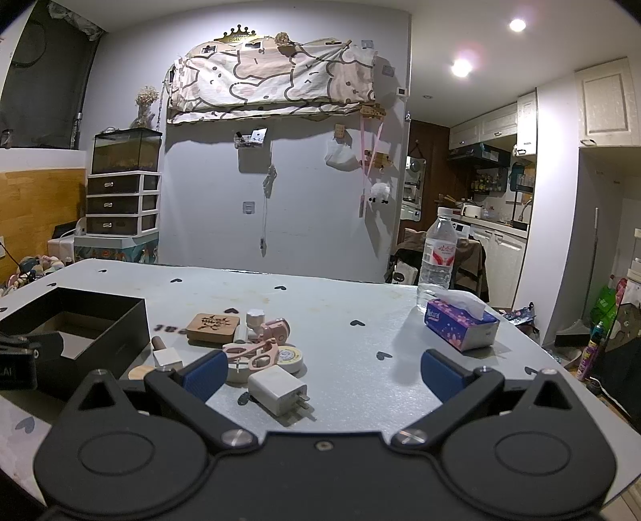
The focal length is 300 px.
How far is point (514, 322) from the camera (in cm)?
154.4
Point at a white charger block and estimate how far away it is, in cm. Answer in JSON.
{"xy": [168, 357], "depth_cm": 32.6}
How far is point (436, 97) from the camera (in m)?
2.205
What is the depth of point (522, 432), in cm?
4.9
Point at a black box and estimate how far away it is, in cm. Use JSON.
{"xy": [107, 346], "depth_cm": 26.5}
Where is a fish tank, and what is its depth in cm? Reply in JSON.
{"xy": [132, 149], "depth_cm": 101.2}
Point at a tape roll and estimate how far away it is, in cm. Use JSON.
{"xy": [290, 357], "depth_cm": 37.5}
